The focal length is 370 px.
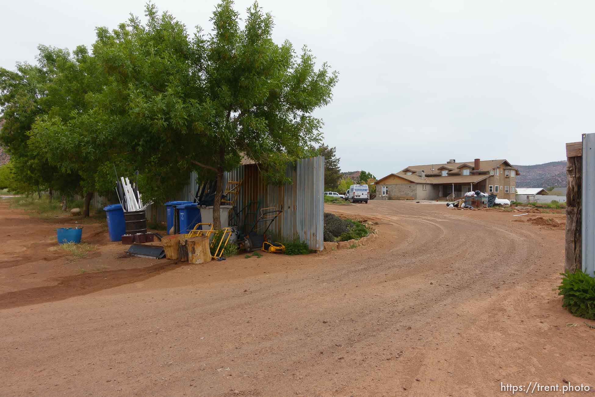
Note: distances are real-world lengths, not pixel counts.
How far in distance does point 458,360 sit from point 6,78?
1135 inches

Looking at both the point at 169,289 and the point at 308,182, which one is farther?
the point at 308,182

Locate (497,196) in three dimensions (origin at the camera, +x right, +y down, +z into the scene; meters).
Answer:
(30.00, -0.25, 55.44)

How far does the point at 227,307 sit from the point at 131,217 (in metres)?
9.26

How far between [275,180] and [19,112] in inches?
741

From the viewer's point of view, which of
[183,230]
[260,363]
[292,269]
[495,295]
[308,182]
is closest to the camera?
[260,363]

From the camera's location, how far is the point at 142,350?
4.12m

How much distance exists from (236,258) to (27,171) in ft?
70.3

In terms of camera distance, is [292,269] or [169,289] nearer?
[169,289]

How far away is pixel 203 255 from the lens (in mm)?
9312

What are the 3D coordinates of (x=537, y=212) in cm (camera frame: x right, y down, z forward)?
(1688, 95, 2600)

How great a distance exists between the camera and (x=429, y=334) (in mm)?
4457

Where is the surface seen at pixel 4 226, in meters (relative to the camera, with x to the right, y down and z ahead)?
(-14.41, 1.37, 18.22)

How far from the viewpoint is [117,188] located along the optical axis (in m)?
17.0

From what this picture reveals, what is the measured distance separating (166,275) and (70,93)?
15.1 meters

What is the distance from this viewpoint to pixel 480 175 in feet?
178

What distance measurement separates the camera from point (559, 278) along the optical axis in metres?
7.11

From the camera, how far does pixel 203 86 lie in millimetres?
9461

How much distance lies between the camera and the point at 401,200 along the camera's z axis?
52.1 meters

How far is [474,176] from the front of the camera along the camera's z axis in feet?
179

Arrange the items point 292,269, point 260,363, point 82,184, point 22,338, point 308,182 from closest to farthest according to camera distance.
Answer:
1. point 260,363
2. point 22,338
3. point 292,269
4. point 308,182
5. point 82,184

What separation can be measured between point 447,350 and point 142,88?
324 inches

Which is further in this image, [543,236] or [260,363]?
[543,236]
